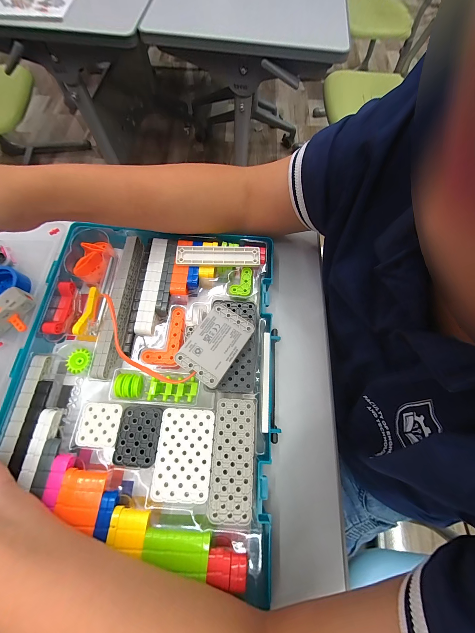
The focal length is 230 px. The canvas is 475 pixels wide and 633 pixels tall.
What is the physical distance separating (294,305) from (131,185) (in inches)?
9.01

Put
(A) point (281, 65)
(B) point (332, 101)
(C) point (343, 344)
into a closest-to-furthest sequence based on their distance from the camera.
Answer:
1. (C) point (343, 344)
2. (A) point (281, 65)
3. (B) point (332, 101)

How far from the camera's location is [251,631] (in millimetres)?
153

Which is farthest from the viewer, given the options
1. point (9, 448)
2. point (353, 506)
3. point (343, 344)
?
point (353, 506)

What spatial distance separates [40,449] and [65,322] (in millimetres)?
129

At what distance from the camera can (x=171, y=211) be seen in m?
0.255

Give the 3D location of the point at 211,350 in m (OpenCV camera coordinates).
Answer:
(-0.026, 0.034, 0.234)

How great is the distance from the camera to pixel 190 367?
228 millimetres

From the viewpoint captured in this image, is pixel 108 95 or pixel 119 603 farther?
pixel 108 95

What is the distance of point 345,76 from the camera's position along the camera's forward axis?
81.8 cm

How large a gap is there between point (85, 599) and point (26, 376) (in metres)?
0.185

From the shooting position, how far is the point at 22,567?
0.147 m

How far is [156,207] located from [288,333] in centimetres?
21.2

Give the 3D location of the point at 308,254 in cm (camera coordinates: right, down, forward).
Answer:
(10.5, -9.1, 34.6)

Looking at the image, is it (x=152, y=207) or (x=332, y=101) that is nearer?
(x=152, y=207)

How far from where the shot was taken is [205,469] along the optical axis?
0.215 m

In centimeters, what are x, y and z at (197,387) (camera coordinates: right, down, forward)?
(-4.1, 7.3, 24.2)

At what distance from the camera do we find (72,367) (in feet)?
0.814

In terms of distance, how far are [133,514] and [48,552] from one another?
0.061 m

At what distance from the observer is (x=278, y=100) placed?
1.147 m

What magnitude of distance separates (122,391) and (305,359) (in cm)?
21.2

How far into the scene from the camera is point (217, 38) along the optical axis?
504 mm

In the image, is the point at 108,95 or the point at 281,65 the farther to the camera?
the point at 108,95
